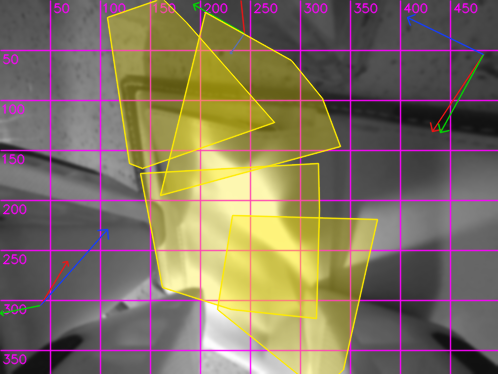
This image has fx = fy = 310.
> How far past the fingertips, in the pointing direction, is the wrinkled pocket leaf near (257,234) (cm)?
1.0 cm
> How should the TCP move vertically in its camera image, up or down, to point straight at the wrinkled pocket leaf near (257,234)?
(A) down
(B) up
(B) up
